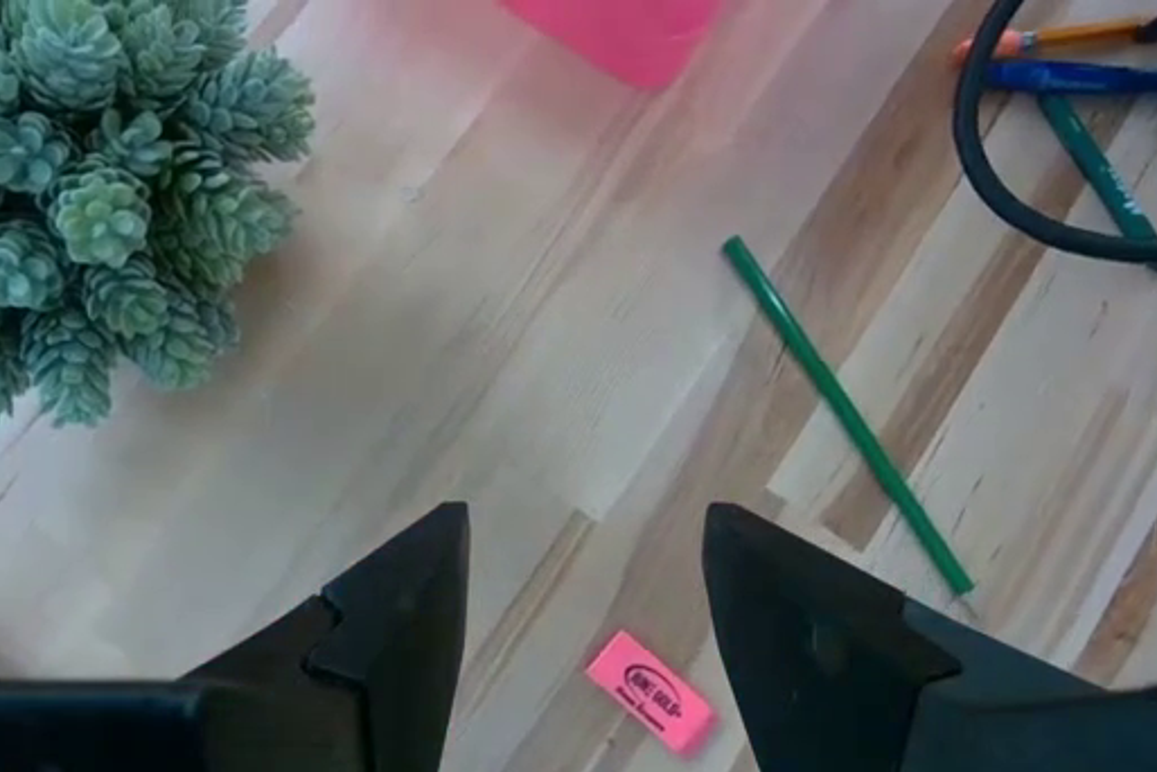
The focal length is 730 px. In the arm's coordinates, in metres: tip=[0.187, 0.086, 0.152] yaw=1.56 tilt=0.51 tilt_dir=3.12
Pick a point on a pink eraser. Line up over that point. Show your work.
Pink eraser: at (648, 691)
Spot straight below the gripper: (558, 536)
Gap right in the picture ≈ 0.033 m
Gap up in the picture ≈ -0.057 m
Picture right, in the arm's axes = (cos(yaw), sin(yaw)) = (cos(1.56), sin(1.56)) = (0.011, 1.000)
Picture up, in the arm's axes = (-sin(yaw), cos(yaw)) = (-1.000, 0.011)
Move = gap right × picture right + gap up × picture up = 0.033 × (0.011, 1.000) + (-0.057) × (-1.000, 0.011) = (0.057, 0.032) m
Target = tip + move = (0.187, 0.086) + (0.057, 0.032) = (0.244, 0.118) m
Distance to move = √(0.057² + 0.032²) = 0.065 m
Already lined up (within 0.02 m)? 0.065 ≥ 0.02, so no
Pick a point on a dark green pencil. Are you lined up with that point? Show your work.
Dark green pencil: at (844, 418)
Spot straight below the gripper: (558, 536)
Gap right in the picture ≈ 0.111 m
Gap up in the picture ≈ 0.045 m
Picture right, in the arm's axes = (cos(yaw), sin(yaw)) = (cos(1.56), sin(1.56)) = (0.011, 1.000)
Picture up, in the arm's axes = (-sin(yaw), cos(yaw)) = (-1.000, 0.011)
Move = gap right × picture right + gap up × picture up = 0.111 × (0.011, 1.000) + 0.045 × (-1.000, 0.011) = (-0.044, 0.111) m
Target = tip + move = (0.187, 0.086) + (-0.044, 0.111) = (0.143, 0.197) m
Distance to move = √((-0.044)² + 0.111²) = 0.119 m
Lined up (within 0.02 m)? 0.119 ≥ 0.02, so no
